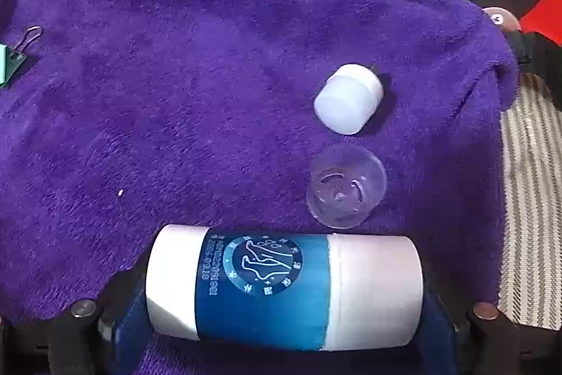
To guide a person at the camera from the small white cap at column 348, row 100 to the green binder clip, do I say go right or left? Left.
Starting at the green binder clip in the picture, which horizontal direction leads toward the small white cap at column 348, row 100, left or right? Right.
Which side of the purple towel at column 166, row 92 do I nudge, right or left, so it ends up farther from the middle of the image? Right.
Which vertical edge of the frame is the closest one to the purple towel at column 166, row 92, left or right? Left.
